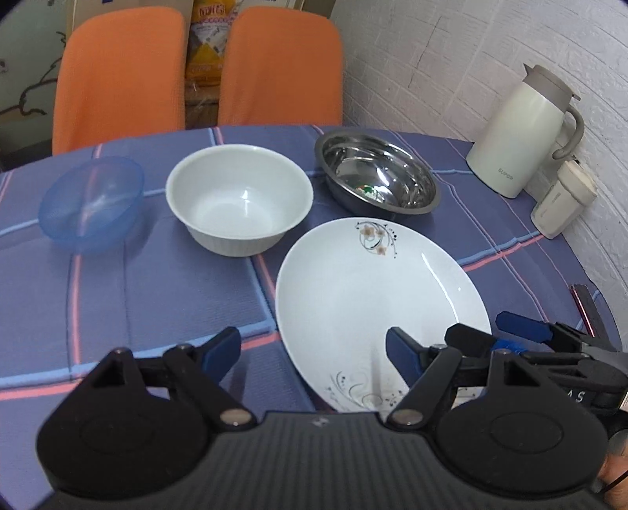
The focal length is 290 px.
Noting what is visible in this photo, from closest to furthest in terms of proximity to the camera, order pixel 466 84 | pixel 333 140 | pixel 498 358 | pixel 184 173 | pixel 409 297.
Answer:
pixel 498 358 < pixel 184 173 < pixel 409 297 < pixel 333 140 < pixel 466 84

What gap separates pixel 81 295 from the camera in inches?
6.28

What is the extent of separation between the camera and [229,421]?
0.058m

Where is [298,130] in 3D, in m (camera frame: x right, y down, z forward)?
(-0.036, -0.180, 0.375)

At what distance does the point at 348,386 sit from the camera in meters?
0.178

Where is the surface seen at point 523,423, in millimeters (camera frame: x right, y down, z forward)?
(47, 39, 49)

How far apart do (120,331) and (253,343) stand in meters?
0.095

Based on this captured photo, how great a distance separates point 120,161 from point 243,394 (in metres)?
0.213

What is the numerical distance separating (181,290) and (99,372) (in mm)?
130

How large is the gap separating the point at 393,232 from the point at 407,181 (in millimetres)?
97

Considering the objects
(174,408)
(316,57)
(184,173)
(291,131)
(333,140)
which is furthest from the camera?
(316,57)

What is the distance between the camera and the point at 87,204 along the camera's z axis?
0.205 metres

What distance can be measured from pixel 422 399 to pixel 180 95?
738 millimetres

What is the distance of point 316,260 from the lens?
0.221 metres

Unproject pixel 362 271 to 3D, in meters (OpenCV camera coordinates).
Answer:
(0.031, 0.009, 0.244)

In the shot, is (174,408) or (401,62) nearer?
(174,408)

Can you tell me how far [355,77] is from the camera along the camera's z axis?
89.7cm

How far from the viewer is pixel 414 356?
4.17 inches

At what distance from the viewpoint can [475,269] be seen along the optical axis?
0.985ft

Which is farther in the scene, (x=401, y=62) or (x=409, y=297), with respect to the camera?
(x=401, y=62)

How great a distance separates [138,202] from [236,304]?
0.109m

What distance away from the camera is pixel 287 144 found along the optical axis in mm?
343

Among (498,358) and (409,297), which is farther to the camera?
(409,297)
